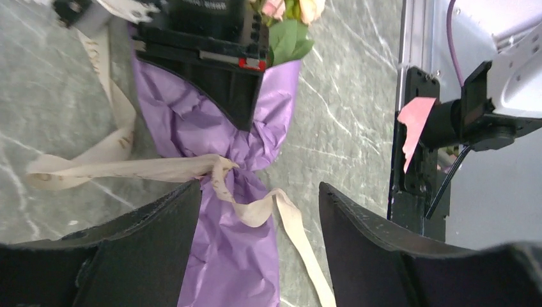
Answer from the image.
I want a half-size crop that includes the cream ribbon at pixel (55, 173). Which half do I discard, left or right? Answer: right
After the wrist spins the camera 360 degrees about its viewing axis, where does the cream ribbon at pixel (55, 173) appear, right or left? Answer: left
